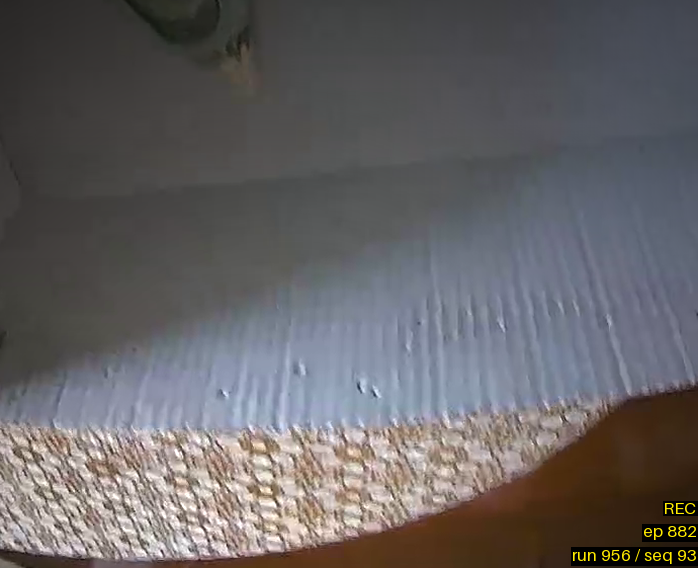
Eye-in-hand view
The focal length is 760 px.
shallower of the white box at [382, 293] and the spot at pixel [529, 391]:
spot at pixel [529, 391]
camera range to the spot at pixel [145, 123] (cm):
26
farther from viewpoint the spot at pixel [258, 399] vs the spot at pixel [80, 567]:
spot at pixel [80, 567]
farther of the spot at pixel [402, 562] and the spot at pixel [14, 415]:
spot at pixel [402, 562]
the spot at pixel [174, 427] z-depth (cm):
20
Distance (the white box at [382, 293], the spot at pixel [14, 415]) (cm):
12
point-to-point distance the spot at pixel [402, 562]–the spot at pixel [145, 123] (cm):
144
